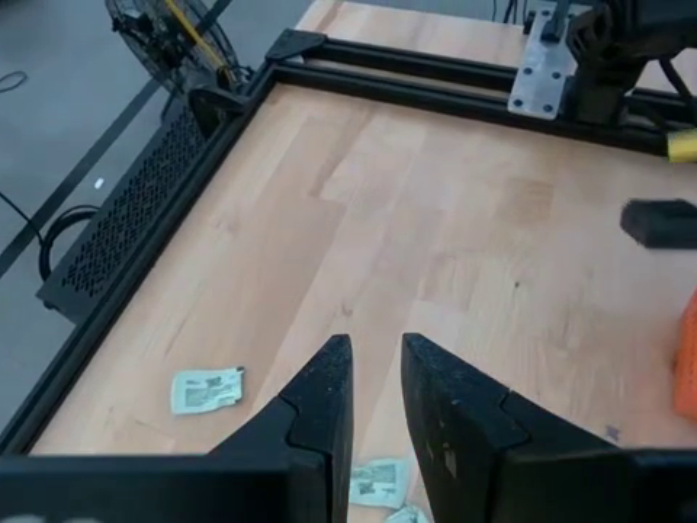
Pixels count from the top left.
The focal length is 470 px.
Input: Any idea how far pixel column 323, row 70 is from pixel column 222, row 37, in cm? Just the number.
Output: 112.5
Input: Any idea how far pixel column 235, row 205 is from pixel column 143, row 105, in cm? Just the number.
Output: 169.1
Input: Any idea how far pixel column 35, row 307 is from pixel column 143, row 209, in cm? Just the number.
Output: 88.7
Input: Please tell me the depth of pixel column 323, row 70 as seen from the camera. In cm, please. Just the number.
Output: 56.8
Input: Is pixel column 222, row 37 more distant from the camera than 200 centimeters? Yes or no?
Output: No
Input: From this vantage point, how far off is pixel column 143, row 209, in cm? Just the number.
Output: 85.0
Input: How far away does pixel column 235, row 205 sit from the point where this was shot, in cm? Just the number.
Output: 49.2
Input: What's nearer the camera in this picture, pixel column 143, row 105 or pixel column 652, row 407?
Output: pixel column 652, row 407
